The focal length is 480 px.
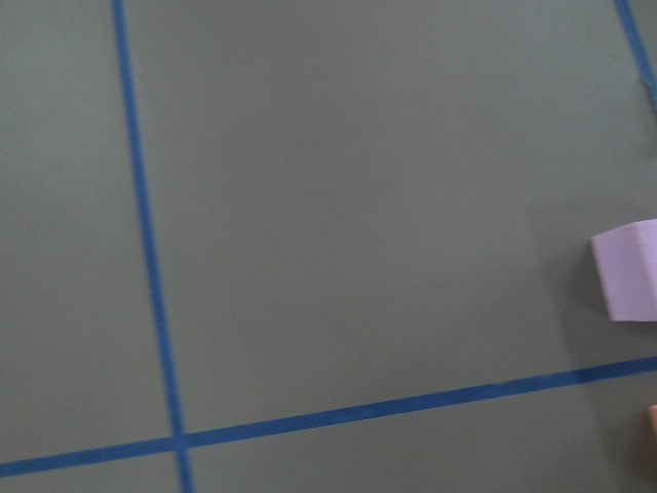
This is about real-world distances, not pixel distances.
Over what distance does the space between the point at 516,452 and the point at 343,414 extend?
120 mm

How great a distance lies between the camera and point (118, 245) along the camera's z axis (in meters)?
0.370

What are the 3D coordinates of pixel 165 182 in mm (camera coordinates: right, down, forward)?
(-128, -52, 375)

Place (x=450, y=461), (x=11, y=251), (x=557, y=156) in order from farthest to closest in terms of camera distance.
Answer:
(x=11, y=251) → (x=557, y=156) → (x=450, y=461)

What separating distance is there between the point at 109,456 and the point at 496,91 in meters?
0.396

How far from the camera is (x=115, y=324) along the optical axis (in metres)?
0.361

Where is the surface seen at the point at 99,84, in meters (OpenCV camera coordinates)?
(-0.189, -0.135, 0.393)

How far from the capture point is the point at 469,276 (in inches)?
13.57

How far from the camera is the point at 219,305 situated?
35.7 centimetres

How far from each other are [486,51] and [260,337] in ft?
0.914

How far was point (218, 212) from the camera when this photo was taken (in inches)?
14.48

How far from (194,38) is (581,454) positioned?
1.395ft

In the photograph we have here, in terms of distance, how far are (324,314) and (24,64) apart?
0.331 m

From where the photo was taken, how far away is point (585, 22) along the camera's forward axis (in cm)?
36.6

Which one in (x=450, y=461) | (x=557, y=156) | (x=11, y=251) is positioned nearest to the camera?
(x=450, y=461)

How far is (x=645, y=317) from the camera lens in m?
0.291

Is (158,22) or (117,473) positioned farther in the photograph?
(158,22)

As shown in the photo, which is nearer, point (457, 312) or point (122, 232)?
point (457, 312)

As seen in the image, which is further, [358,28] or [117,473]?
[358,28]

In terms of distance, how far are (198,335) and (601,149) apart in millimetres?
328

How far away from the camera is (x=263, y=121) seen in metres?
0.376

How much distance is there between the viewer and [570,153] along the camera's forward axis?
35.2 centimetres

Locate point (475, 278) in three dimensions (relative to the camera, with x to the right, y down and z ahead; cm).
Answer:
(10.6, 2.2, 34.4)
